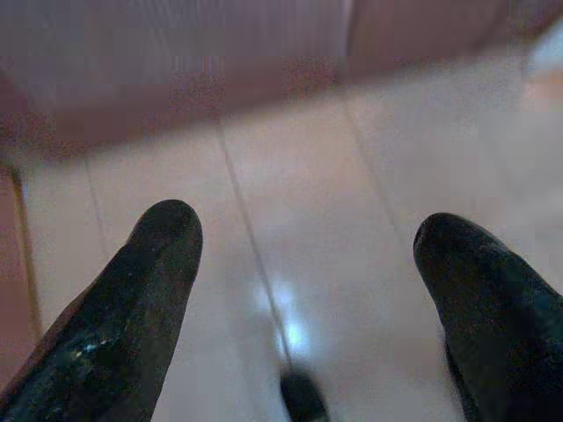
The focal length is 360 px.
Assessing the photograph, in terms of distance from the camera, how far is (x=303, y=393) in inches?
24.70

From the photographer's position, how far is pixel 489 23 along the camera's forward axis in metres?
0.772

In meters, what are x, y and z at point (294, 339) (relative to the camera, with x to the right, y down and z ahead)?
(0.022, 0.244, 0.657)

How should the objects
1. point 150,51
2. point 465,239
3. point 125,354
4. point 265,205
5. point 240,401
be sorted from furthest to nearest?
point 265,205 → point 240,401 → point 150,51 → point 465,239 → point 125,354

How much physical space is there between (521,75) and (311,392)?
0.886m

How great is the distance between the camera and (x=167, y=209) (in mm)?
92

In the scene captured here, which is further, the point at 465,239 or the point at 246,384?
the point at 246,384

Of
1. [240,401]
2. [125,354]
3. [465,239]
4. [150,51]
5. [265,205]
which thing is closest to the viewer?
[125,354]

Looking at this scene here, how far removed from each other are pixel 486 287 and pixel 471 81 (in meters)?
0.951

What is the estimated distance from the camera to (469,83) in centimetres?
85.3

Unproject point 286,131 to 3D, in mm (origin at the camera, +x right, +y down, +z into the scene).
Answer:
(9, -175, 793)

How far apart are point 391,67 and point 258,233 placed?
19.25 inches

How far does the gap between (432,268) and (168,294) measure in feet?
0.218

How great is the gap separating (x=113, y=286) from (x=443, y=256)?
2.94 inches

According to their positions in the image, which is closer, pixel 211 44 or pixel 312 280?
pixel 211 44

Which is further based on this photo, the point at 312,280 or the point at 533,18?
the point at 533,18

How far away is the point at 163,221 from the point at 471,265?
72 mm

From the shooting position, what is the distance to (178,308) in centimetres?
8.5

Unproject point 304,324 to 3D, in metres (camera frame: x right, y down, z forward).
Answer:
(0.042, 0.219, 0.666)

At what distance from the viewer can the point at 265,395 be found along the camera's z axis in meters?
0.627

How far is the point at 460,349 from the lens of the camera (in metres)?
0.079

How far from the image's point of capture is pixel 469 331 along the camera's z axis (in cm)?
7.5

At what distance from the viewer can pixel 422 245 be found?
0.099 m
